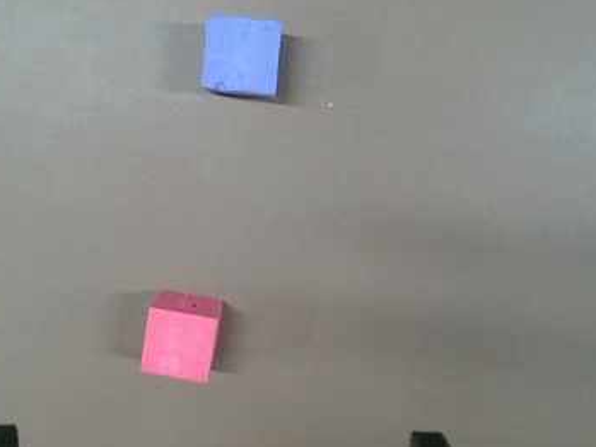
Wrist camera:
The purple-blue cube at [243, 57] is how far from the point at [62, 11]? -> Close to 18.1 cm.
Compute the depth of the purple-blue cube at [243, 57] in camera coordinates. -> Estimated at 53.4 cm.
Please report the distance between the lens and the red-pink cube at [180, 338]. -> I'd estimate 56.5 cm.
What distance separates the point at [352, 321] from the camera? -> 62.8 cm, roughly.
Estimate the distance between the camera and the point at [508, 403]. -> Its depth is about 64.6 cm.
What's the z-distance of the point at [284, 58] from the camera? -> About 59.2 cm.
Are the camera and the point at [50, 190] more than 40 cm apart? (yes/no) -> yes
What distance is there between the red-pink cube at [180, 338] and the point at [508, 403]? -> approx 32.1 cm
